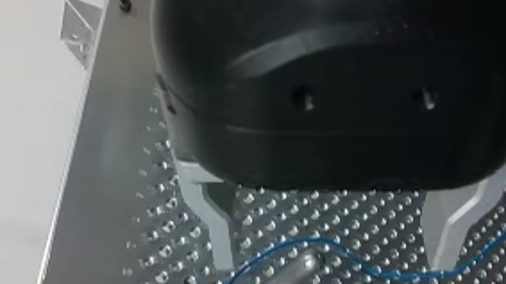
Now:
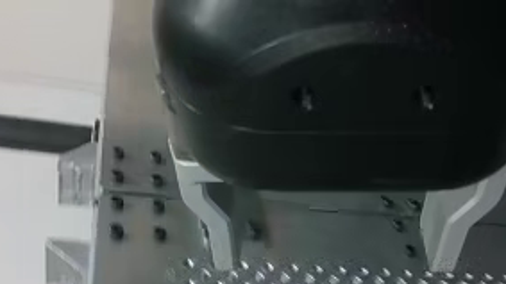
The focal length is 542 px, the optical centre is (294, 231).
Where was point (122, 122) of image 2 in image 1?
out of view
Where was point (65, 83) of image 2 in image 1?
out of view
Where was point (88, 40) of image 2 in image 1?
out of view
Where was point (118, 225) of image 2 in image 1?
[128, 0]
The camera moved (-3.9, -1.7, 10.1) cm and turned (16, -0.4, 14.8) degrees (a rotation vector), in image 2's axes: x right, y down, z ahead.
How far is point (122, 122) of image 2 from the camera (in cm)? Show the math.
Match in image 1: out of view, so can't triangulate
Depth by eye: about 48.2 cm
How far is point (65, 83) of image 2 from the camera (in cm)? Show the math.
Match in image 1: out of view, so can't triangulate
Depth by eye: about 54.6 cm
